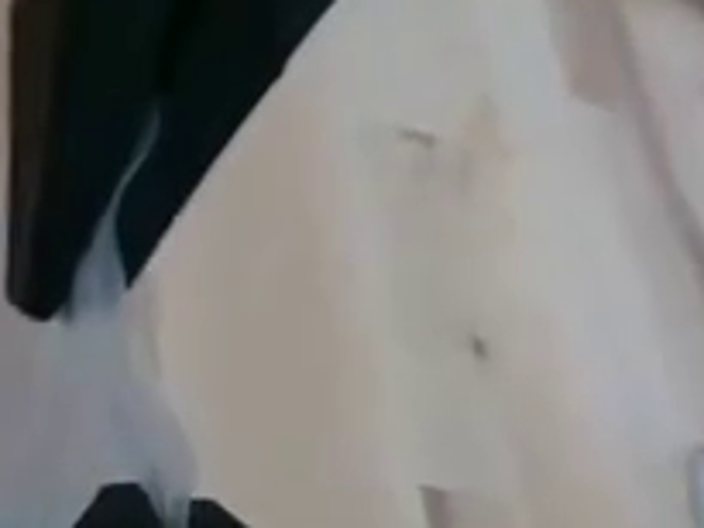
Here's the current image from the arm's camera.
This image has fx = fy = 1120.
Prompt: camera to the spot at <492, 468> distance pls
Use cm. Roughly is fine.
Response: 39

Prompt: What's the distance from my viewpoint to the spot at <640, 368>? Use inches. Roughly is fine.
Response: 18

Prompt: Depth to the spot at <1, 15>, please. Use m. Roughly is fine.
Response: 0.38

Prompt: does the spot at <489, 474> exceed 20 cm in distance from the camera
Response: yes

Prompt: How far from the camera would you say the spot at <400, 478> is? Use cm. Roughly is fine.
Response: 37

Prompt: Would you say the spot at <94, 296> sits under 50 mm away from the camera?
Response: no

